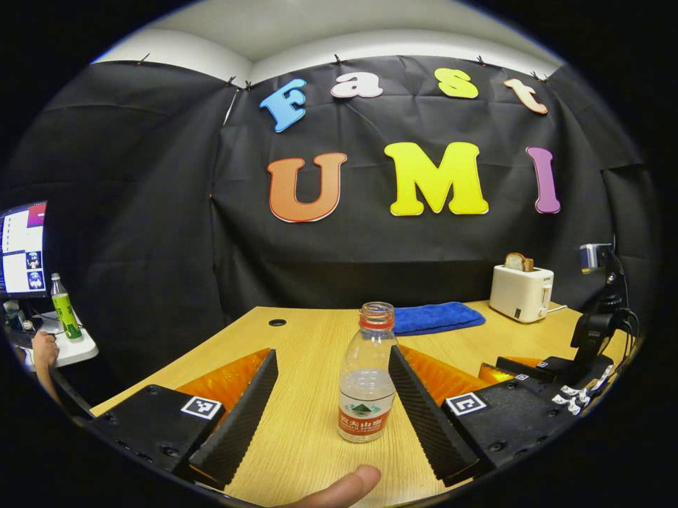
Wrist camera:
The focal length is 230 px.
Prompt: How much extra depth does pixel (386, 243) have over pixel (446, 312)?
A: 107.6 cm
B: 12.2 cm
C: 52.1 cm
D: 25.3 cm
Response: B

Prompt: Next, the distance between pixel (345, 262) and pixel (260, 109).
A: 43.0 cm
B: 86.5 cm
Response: B

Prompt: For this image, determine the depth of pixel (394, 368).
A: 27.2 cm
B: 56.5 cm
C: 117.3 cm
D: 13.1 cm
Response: D

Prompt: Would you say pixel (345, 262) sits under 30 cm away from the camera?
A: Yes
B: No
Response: B

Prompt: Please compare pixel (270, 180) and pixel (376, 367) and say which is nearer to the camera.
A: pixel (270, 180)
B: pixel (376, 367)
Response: B

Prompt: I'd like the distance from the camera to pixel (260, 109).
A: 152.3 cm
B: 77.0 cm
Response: B

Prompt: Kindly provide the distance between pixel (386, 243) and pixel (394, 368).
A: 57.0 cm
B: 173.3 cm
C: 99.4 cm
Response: A

